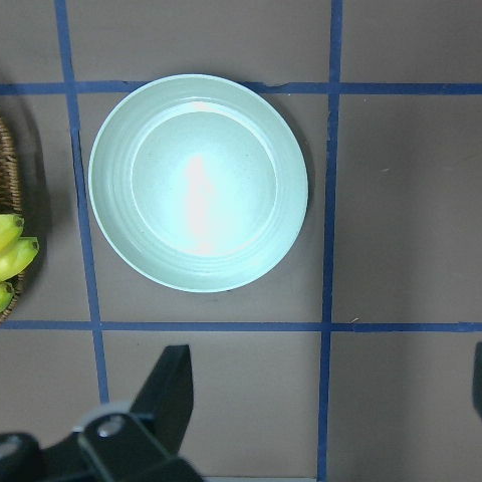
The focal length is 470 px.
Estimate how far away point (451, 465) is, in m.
0.541
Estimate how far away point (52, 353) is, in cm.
49.9
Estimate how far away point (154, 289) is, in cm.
47.8
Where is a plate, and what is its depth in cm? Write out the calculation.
Location: (200, 181)
Edges: (88, 183), (306, 183)
Size in pixels = 306 − 88 = 218 px
Physical size ≈ 19.6 cm
Distance = focal length × physical size ÷ size in pixels = 470 × 19.6 ÷ 218 = 42.3 cm
